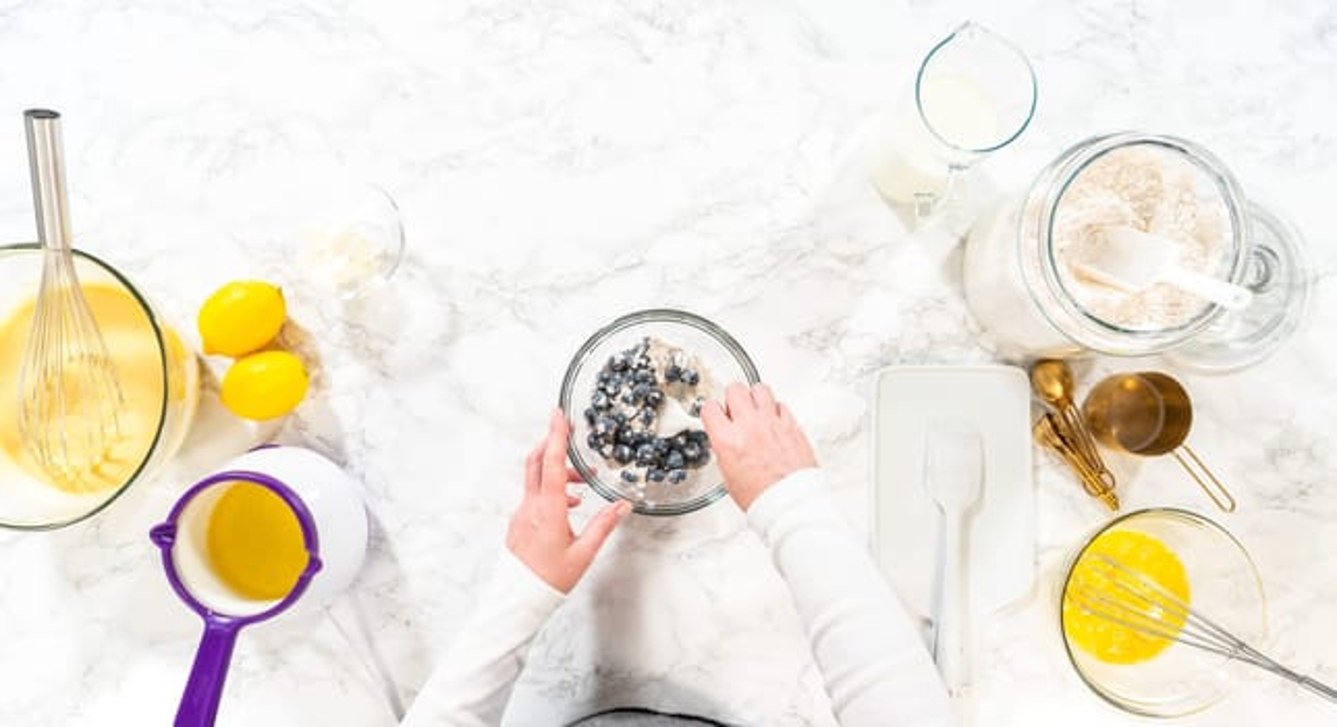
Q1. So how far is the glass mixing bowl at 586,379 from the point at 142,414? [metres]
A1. Around 0.343 m, point to point.

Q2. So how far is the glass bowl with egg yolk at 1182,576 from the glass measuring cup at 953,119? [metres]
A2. Around 0.419 m, point to point.

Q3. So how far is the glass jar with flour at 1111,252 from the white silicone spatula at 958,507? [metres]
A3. Around 0.239 m, point to point.

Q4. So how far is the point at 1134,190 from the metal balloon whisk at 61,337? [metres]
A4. Around 0.809 m, point to point.

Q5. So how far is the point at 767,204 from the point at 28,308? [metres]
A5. Around 0.586 m, point to point.

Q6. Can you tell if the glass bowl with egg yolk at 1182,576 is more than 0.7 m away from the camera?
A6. yes

